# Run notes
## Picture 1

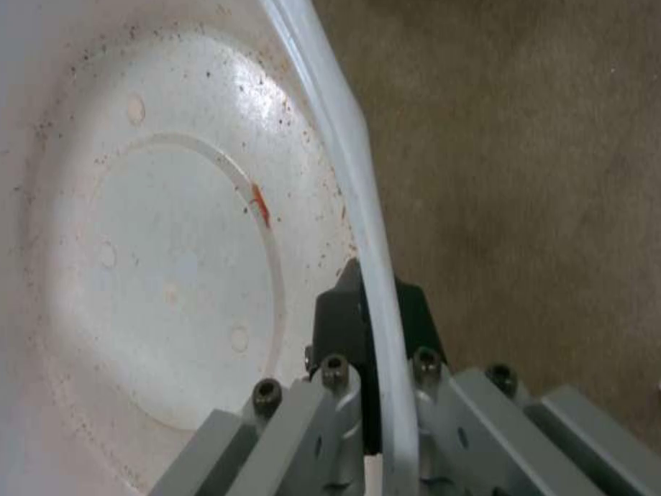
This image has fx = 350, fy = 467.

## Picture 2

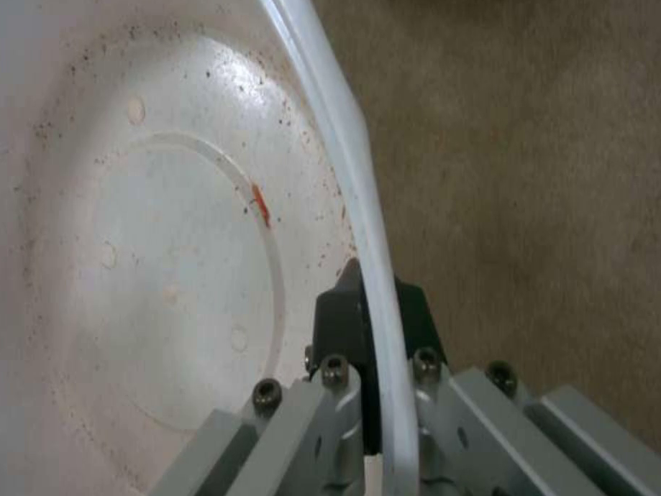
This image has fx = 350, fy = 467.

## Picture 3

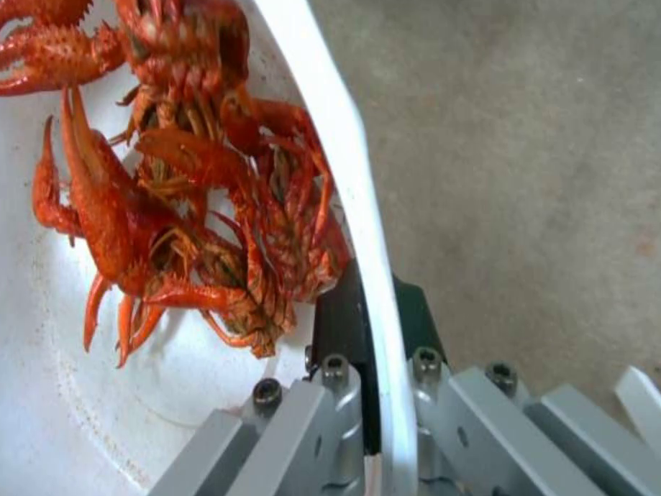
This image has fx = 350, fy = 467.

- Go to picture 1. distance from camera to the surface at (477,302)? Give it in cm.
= 67.4
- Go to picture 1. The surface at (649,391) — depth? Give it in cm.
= 60.6
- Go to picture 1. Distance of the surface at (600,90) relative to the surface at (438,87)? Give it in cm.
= 26.2
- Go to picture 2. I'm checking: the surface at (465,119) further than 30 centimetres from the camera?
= yes
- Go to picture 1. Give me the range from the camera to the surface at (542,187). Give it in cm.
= 62.1
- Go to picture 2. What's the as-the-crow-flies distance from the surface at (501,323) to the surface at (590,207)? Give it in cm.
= 21.2
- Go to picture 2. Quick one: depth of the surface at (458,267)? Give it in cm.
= 68.3
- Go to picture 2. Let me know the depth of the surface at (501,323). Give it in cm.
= 66.1
